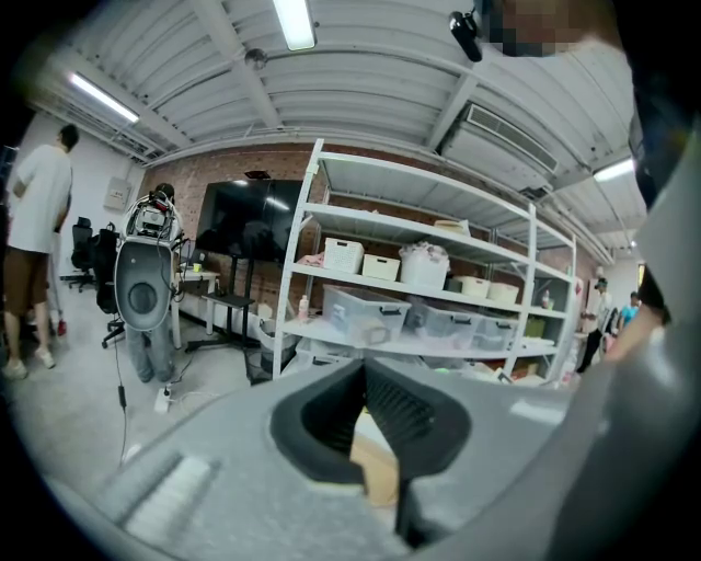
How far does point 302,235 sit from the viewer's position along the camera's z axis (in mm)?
1626

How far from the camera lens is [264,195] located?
1.185 m

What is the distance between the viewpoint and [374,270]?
3.571ft

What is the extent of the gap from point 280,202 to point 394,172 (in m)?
0.906

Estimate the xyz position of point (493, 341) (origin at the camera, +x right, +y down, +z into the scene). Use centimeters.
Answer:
(108.4, 48.9, 106.9)

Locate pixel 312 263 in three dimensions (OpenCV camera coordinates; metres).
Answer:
(-0.316, -0.118, 1.133)

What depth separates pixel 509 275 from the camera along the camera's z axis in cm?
166.0

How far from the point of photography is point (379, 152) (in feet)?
5.270

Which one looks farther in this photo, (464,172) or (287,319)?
(464,172)

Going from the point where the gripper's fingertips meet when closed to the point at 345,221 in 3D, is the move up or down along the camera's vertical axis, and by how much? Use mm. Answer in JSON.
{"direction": "up", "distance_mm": 488}

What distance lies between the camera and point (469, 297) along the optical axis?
105.3 centimetres

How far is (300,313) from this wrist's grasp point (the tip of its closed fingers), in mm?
1043

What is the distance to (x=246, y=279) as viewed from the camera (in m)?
1.338

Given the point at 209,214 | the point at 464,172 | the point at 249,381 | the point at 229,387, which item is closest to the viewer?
the point at 229,387

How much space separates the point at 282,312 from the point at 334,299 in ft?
1.211

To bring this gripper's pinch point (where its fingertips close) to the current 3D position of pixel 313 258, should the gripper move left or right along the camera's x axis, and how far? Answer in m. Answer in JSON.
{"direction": "left", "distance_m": 0.322}

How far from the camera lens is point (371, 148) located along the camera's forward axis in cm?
158.8

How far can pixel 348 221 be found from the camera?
1169 mm

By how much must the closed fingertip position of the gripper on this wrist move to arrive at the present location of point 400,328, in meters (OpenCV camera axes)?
(0.278, 0.270, 0.968)

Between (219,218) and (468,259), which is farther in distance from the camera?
(468,259)

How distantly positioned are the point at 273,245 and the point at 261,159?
135.5cm

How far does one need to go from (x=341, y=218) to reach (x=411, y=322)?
3.476 feet

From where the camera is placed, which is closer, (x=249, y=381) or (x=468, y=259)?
(x=249, y=381)

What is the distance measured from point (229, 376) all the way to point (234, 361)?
0.221 metres

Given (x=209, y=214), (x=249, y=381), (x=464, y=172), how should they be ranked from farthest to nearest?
(x=464, y=172) > (x=209, y=214) > (x=249, y=381)

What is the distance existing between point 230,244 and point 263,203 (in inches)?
18.37

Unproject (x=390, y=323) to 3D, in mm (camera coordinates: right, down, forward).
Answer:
(209, 280, 1038)
